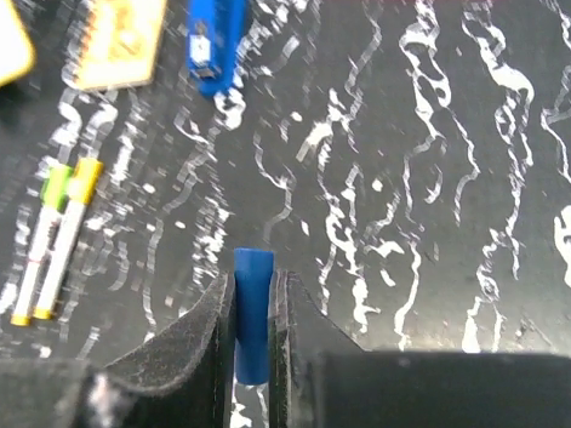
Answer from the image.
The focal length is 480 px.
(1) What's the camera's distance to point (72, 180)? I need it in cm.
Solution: roughly 42.7 centimeters
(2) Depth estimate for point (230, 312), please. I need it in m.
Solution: roughly 0.103 meters
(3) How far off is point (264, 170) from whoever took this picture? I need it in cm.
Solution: roughly 37.2 centimeters
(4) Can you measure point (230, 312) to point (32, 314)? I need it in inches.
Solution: roughly 13.7 inches
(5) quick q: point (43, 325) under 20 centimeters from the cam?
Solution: nope
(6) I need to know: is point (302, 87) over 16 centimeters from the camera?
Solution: yep
